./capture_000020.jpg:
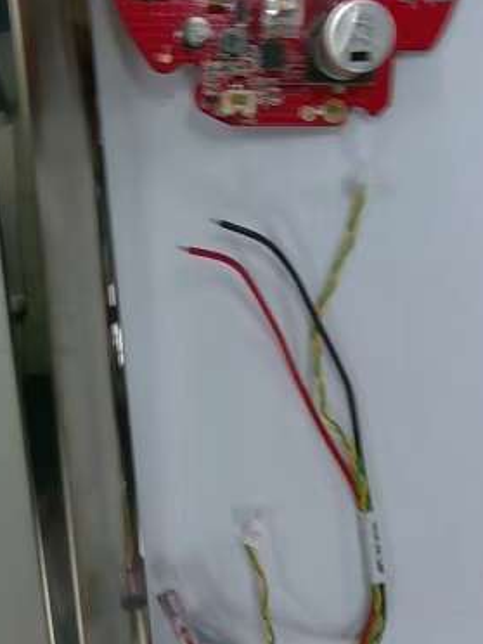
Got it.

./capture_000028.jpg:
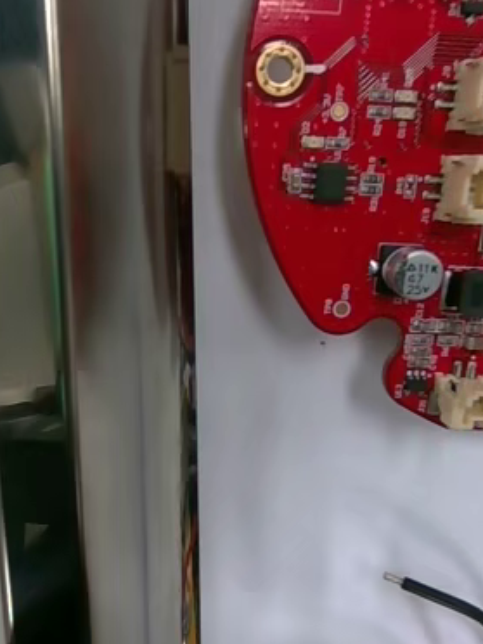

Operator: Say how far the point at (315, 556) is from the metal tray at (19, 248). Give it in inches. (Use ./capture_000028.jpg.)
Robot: 2.8 in
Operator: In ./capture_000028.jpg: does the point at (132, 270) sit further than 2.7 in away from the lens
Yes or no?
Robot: yes
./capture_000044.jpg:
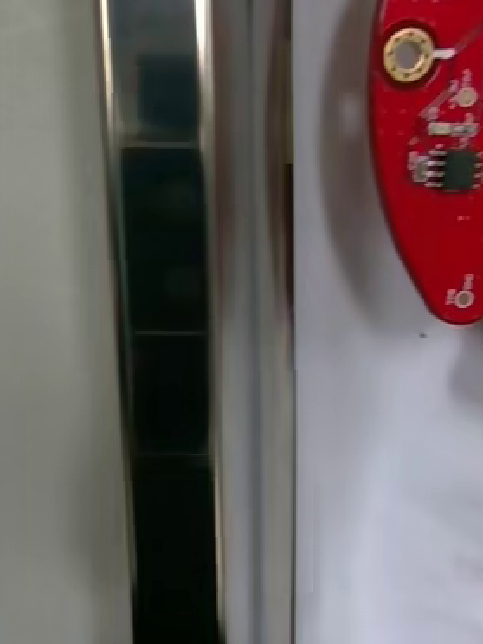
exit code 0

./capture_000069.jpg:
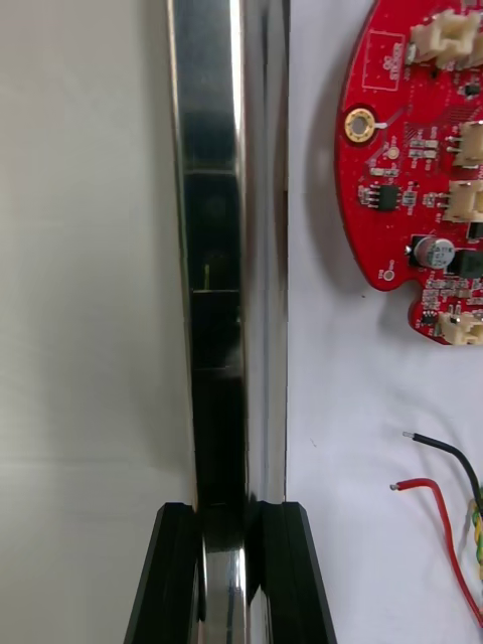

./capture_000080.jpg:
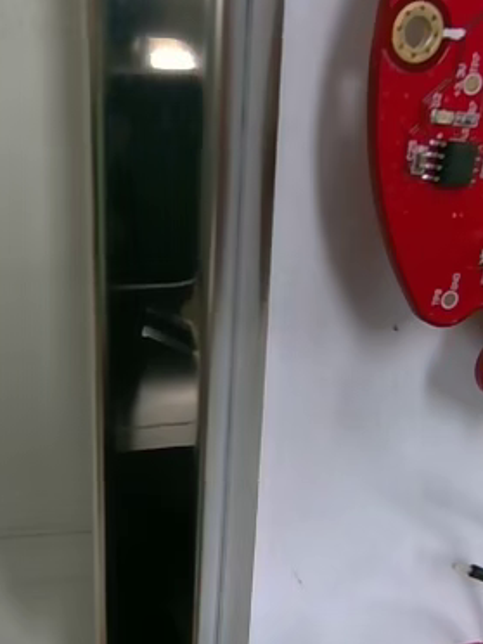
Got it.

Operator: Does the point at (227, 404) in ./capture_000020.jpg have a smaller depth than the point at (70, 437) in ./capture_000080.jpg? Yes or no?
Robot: no
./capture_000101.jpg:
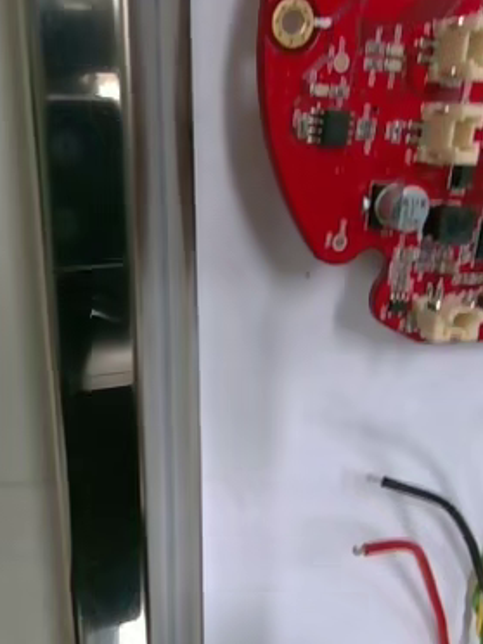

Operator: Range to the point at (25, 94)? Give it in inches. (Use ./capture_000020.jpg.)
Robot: 6.4 in
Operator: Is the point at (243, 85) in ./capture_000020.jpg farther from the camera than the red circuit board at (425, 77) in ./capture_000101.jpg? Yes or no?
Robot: yes
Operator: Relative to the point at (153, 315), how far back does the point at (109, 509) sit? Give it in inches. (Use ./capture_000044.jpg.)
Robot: 1.4 in
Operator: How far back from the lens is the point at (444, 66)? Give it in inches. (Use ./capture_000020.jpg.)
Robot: 7.4 in
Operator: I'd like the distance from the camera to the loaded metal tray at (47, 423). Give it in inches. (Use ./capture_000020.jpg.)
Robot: 6.9 in
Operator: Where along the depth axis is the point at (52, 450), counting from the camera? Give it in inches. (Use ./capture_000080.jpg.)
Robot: 4.0 in
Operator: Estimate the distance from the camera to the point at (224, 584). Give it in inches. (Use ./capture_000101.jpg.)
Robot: 5.4 in
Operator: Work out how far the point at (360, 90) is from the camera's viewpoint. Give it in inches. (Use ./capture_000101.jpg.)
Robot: 4.6 in
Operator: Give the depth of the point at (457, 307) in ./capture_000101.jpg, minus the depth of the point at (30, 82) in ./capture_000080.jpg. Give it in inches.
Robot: 1.5 in
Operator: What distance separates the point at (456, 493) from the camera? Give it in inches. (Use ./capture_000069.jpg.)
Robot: 5.4 in
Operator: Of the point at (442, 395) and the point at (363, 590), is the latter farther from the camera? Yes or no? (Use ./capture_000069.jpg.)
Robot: yes
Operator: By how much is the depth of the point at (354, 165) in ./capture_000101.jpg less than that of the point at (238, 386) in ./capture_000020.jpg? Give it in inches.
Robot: 3.4 in
